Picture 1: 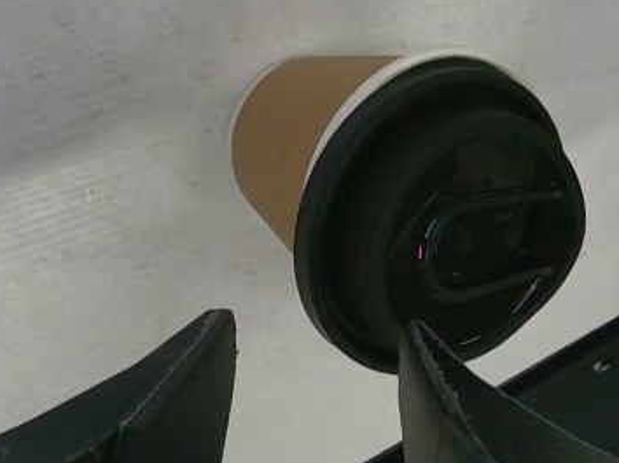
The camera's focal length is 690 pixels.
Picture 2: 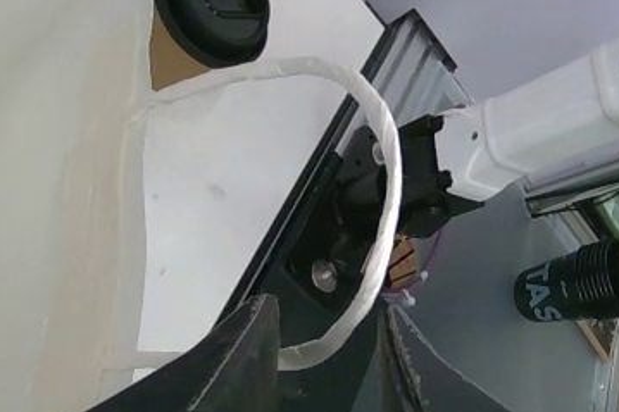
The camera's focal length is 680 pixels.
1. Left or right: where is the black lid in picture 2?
left
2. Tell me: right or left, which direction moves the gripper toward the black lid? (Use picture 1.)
right
